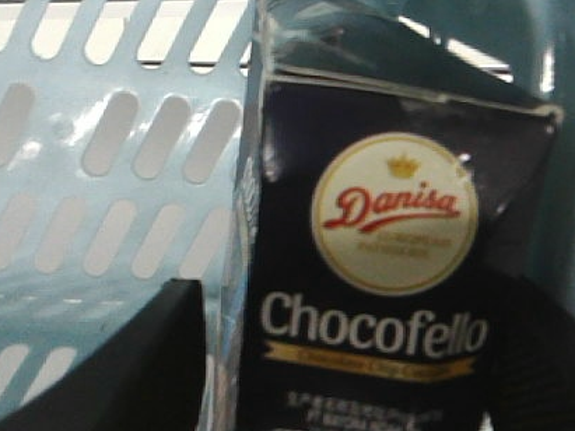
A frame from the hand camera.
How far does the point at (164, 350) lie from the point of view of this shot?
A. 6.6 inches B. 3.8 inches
B
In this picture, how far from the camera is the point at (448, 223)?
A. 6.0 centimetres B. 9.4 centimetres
B
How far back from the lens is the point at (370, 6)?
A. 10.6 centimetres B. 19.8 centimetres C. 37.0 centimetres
B
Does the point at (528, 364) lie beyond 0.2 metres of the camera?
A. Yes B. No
B
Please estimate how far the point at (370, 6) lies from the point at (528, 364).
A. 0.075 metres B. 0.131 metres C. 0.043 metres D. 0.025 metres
B
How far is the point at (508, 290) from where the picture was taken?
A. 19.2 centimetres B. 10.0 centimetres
B
